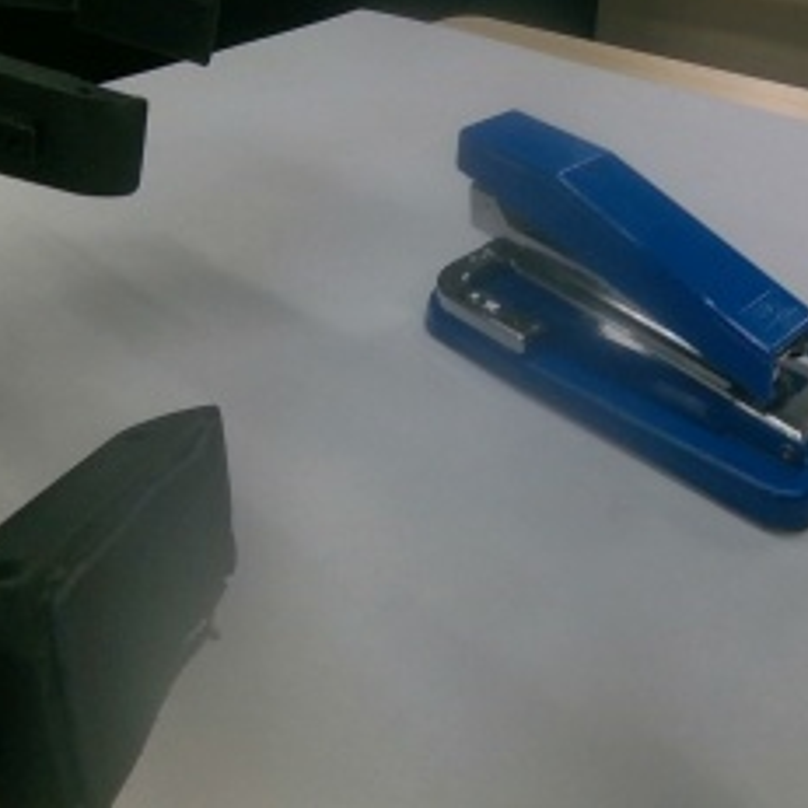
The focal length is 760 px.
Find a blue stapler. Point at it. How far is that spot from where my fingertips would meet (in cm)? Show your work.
Where the fingertips would meet: pixel (559, 431), depth ≈ 11.2 cm
Blue stapler: pixel (610, 309), depth ≈ 20.5 cm
Forward = object depth - fingertip depth = 20.5 - 11.2 = 9.3 cm
Right of the fingertips ≈ 2.1 cm
Down from the fingertips ≈ -2.7 cm
Total distance = sqrt(forward^2 + right^2 + down^2) = sqrt(9.3^2 + 2.1^2 + (-2.7)^2) = 9.9 cm
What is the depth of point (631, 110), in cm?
38.4
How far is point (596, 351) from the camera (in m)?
0.21
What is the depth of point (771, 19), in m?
1.39
